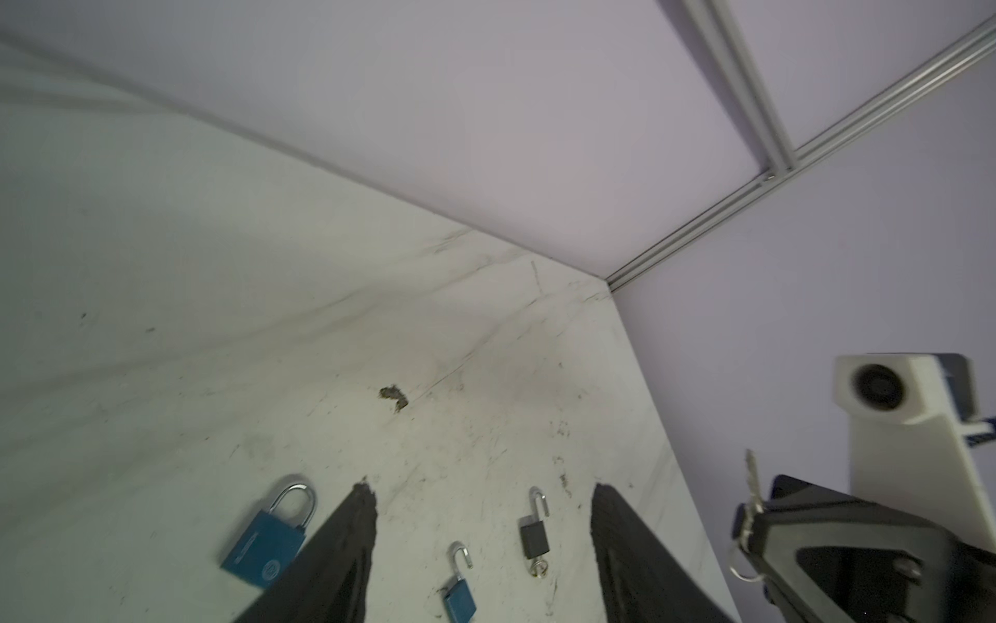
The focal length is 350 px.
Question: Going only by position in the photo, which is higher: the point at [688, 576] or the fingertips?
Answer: the fingertips

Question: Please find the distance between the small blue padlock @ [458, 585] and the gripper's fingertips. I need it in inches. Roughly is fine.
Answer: 11 inches

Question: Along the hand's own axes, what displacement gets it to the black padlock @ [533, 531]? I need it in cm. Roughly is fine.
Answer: 5 centimetres to the right / 29 centimetres down / 18 centimetres forward

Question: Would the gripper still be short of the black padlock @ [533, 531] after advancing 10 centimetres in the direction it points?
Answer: yes

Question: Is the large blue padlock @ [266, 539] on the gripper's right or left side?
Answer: left

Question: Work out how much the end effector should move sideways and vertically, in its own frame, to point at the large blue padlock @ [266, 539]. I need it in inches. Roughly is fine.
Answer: 6 inches to the left / 6 inches down

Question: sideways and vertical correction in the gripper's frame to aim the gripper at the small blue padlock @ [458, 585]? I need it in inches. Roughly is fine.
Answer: 1 inch to the left, 10 inches down

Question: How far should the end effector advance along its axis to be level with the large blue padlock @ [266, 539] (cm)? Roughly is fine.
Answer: 9 centimetres

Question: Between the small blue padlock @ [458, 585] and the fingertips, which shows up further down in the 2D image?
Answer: the small blue padlock @ [458, 585]

